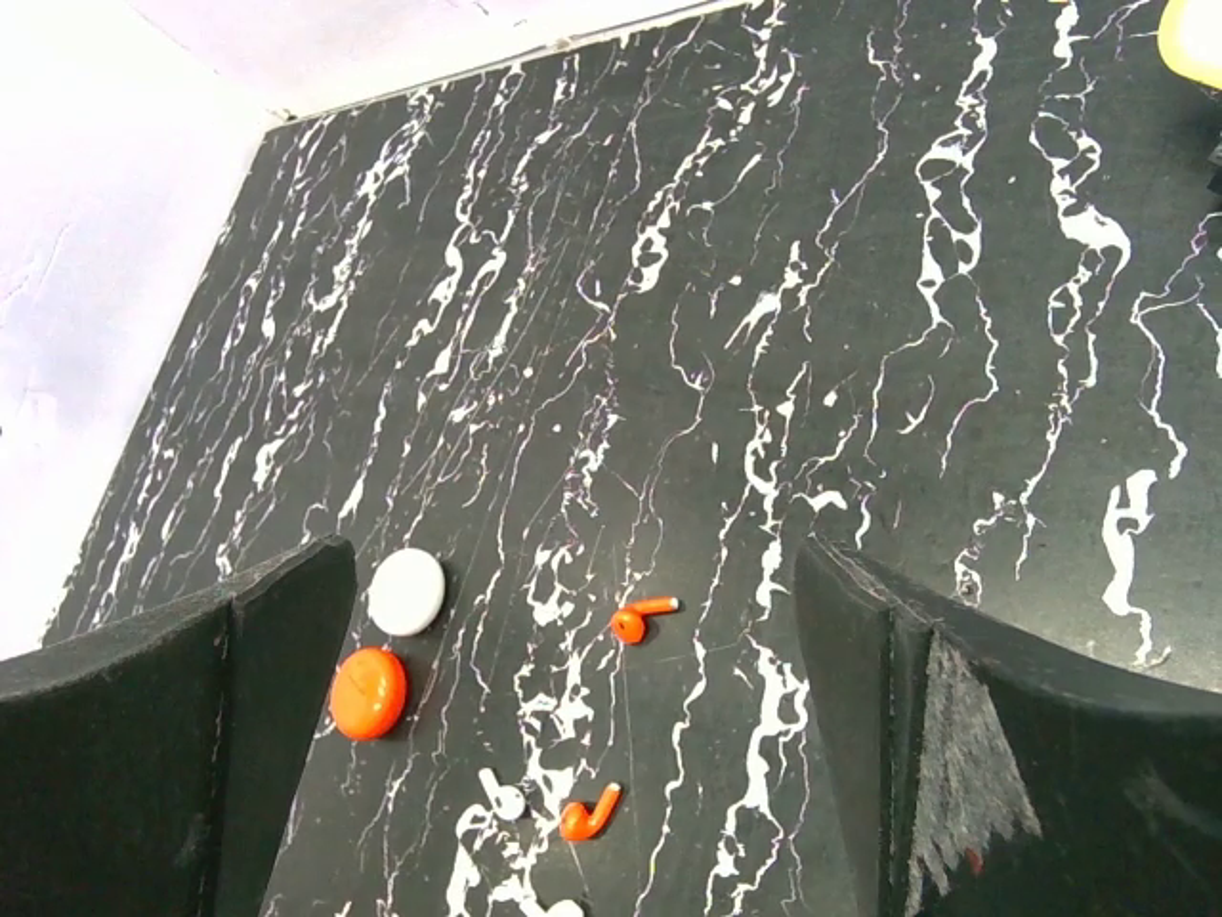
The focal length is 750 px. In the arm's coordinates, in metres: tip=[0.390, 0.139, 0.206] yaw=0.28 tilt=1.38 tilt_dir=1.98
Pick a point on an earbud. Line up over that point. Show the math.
Earbud: at (579, 826)
Going straight down, the gripper lands at: (852, 685)
Gap right in the image ≈ -0.125 m
Gap up in the image ≈ -0.047 m
Image right, in the arm's axes = (cos(yaw), sin(yaw)) = (cos(0.28), sin(0.28)) = (0.961, 0.276)
Image up, in the arm's axes = (-sin(yaw), cos(yaw)) = (-0.276, 0.961)
Move = gap right × image right + gap up × image up = -0.125 × (0.961, 0.276) + (-0.047) × (-0.276, 0.961) = (-0.107, -0.080) m
Target = tip + move = (0.390, 0.139) + (-0.107, -0.080) = (0.283, 0.059) m
Length of the move = √((-0.107)² + (-0.080)²) = 0.134 m
Lined up before moving (within 0.02 m)? 0.134 ≥ 0.02, so no
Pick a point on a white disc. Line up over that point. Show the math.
White disc: at (409, 581)
Going straight down, the gripper lands at: (852, 685)
Gap right in the image ≈ -0.235 m
Gap up in the image ≈ 0.080 m
Image right, in the arm's axes = (cos(yaw), sin(yaw)) = (cos(0.28), sin(0.28)) = (0.961, 0.276)
Image up, in the arm's axes = (-sin(yaw), cos(yaw)) = (-0.276, 0.961)
Move = gap right × image right + gap up × image up = -0.235 × (0.961, 0.276) + 0.080 × (-0.276, 0.961) = (-0.248, 0.012) m
Target = tip + move = (0.390, 0.139) + (-0.248, 0.012) = (0.142, 0.151) m
Length of the move = √((-0.248)² + 0.012²) = 0.248 m
Lined up before moving (within 0.02 m)? 0.248 ≥ 0.02, so no
